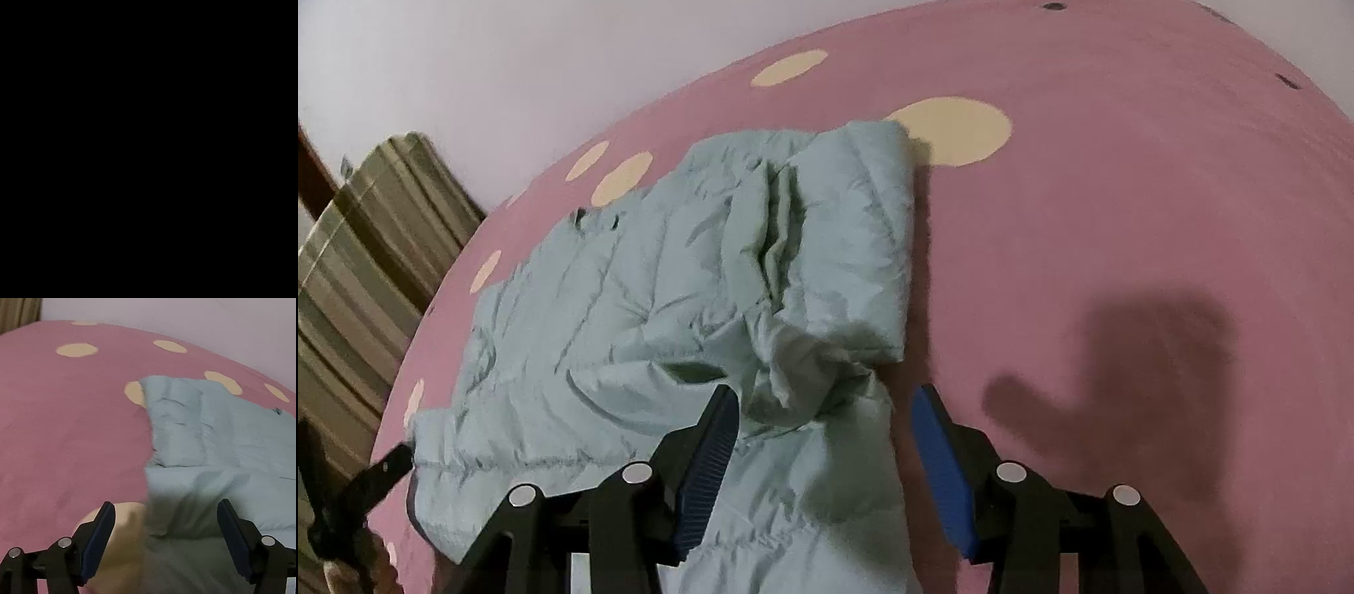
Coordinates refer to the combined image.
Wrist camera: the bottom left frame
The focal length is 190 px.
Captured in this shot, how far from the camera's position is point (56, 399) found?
0.261 m

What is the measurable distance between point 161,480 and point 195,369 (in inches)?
15.19

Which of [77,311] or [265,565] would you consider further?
[77,311]

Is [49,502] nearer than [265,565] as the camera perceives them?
No

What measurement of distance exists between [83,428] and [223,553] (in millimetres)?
211

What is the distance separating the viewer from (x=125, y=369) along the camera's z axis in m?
0.367

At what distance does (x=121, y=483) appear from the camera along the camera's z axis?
7.46 inches

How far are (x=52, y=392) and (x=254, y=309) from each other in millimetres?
712

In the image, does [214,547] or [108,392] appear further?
[108,392]

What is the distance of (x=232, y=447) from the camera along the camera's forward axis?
231 millimetres

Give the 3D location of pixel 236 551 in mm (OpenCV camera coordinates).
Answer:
(42, 51, 74)

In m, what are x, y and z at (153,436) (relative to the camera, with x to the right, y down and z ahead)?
(0.006, -0.011, 0.211)

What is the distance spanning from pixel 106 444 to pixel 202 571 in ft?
0.559

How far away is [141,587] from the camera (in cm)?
12.2

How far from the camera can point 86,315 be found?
25.14 inches

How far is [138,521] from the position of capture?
16.4cm

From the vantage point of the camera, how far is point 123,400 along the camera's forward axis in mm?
290
